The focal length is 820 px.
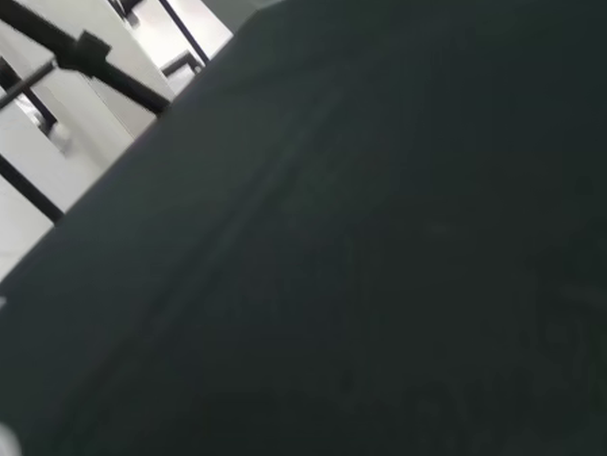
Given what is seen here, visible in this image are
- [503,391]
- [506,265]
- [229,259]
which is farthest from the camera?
[229,259]

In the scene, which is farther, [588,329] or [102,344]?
[102,344]

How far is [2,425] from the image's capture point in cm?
45.5

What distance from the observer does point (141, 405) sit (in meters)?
0.394

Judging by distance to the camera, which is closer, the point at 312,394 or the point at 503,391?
the point at 503,391

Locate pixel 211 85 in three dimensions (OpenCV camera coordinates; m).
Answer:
(-0.080, -0.124, 0.719)

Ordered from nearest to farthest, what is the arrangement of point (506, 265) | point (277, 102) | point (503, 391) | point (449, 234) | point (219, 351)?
point (503, 391)
point (506, 265)
point (449, 234)
point (219, 351)
point (277, 102)

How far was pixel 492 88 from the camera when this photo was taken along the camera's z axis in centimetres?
44.0

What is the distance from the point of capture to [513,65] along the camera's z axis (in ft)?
1.467

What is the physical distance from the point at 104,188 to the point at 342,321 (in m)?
0.361

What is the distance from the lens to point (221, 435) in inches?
13.50

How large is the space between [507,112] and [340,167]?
0.102 meters

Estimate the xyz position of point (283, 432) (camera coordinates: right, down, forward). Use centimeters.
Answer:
(-0.8, 7.9, 32.3)

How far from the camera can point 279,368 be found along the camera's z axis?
1.163 ft

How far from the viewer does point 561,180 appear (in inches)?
13.69

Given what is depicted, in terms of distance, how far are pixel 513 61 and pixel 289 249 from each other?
0.526 ft

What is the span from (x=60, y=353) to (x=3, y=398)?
0.040m

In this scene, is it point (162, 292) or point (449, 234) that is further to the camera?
point (162, 292)

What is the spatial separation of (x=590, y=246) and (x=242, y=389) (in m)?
0.155

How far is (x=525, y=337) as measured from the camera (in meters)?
0.291

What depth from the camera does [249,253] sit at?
449mm

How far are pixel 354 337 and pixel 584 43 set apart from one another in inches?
7.97

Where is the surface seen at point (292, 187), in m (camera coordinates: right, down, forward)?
(-0.006, -0.024, 0.482)
